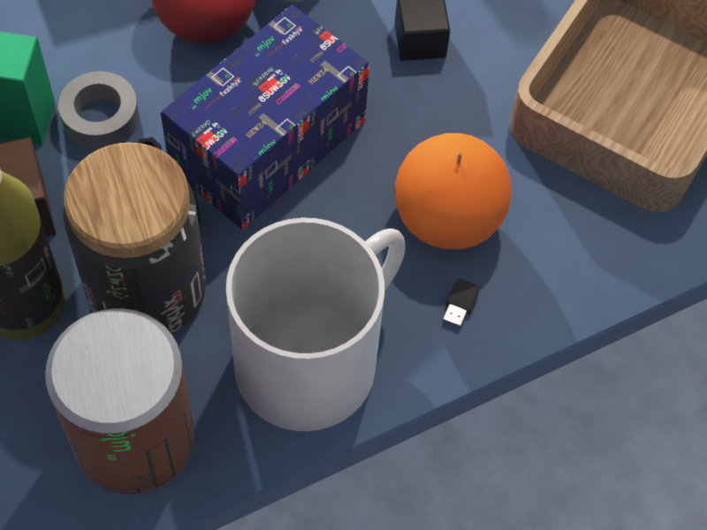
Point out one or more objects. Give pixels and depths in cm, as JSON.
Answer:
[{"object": "plug", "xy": [460, 302], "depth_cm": 87.7}]

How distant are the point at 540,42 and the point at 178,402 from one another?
1.350 ft

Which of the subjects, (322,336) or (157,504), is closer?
(157,504)

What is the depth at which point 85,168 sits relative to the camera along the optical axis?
0.781 m

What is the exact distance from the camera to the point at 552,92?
96.4cm

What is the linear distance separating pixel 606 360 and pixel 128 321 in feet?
2.995

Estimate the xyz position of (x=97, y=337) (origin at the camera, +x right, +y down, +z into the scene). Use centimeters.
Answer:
(-14.1, 4.0, 74.3)

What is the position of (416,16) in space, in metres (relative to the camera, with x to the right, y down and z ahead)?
(0.045, -0.175, 0.953)

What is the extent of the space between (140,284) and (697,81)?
0.438 metres

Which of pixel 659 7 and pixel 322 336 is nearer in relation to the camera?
pixel 322 336

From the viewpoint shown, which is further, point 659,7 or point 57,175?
point 659,7

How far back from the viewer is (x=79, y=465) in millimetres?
806

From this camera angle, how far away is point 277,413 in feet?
2.696

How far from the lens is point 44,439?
2.724ft

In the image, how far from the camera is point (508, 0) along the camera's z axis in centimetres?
100.6

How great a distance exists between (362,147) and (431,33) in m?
0.095

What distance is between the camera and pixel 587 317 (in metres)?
0.883

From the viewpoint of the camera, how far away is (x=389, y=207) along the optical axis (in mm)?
917
